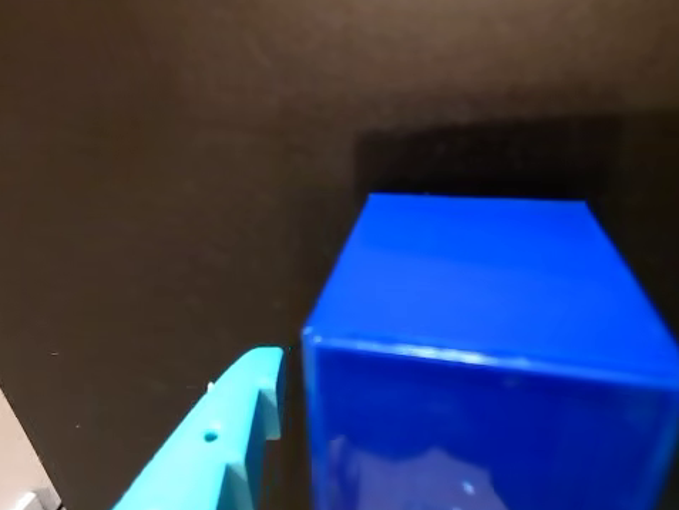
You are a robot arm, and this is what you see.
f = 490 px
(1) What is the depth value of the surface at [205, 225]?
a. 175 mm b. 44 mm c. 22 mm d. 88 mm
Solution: a. 175 mm
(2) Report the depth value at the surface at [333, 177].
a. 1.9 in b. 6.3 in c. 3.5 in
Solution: b. 6.3 in
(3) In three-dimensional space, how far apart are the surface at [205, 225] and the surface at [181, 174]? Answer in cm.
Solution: 2.0 cm
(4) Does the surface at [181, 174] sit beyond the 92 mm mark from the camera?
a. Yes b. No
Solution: a. Yes
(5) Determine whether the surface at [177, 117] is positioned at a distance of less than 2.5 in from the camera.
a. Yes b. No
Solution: b. No
